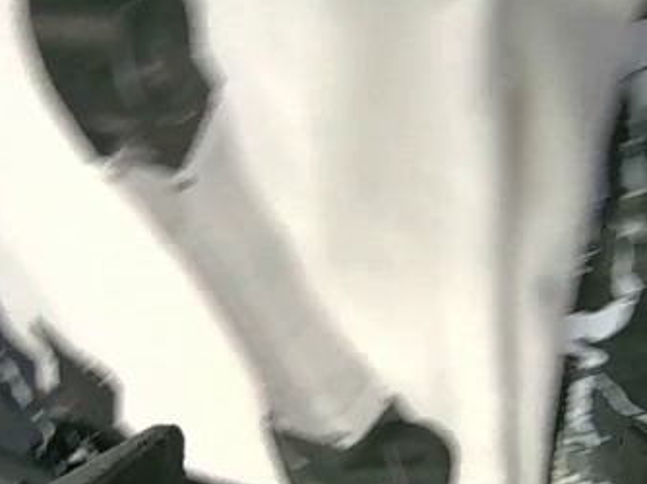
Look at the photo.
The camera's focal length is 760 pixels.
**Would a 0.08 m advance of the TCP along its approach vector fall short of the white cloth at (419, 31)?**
nope

